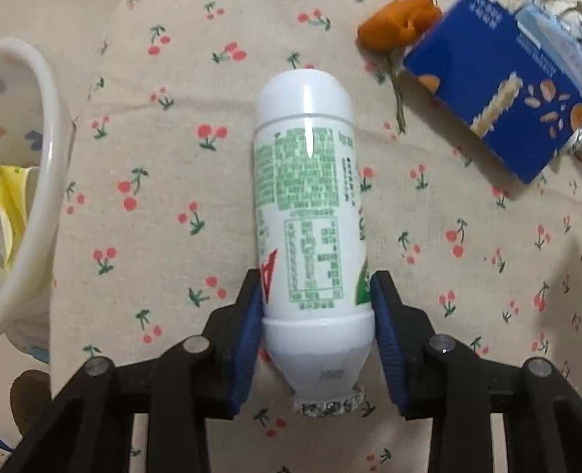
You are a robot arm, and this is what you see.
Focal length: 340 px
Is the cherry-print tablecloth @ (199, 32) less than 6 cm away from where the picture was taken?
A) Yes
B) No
B

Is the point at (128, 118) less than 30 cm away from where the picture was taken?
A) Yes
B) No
A

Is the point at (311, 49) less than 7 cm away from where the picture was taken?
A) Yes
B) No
B

